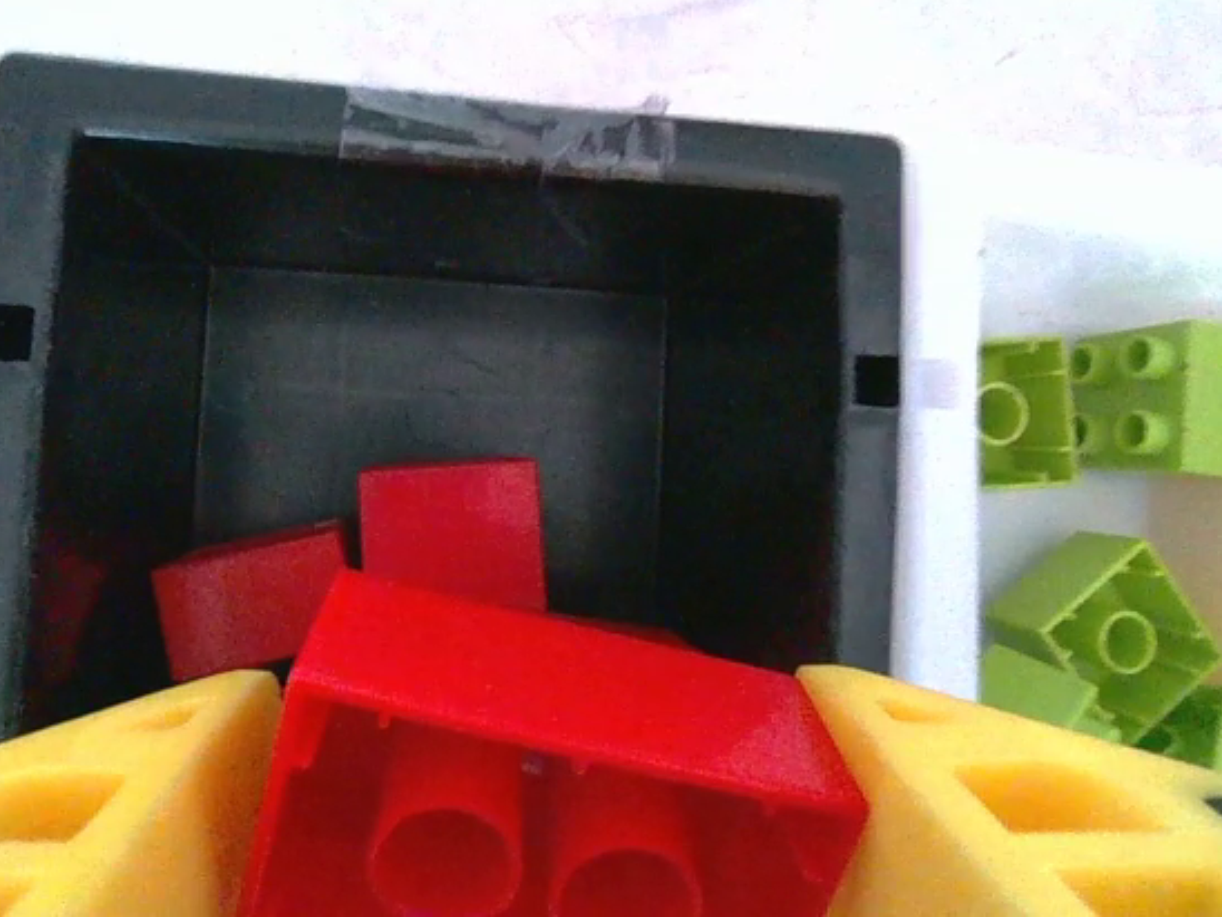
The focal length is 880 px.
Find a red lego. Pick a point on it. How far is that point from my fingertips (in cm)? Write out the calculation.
Where the fingertips would meet: pixel (534, 715), depth ≈ 9.3 cm
Red lego: pixel (563, 706), depth ≈ 7.3 cm
Forward = object depth - fingertip depth = 7.3 - 9.3 = -2.0 cm
Right of the fingertips ≈ 0.2 cm
Down from the fingertips ≈ -0.8 cm
Total distance = √(forward² + right² + down²) = √((-2.0)² + 0.2² + (-0.8)²) = 2.2 cm
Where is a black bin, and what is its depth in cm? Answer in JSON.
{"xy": [429, 101], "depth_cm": 11.3}
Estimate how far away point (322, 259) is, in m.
0.17
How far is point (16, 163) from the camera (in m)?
0.11
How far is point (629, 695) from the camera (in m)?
0.08
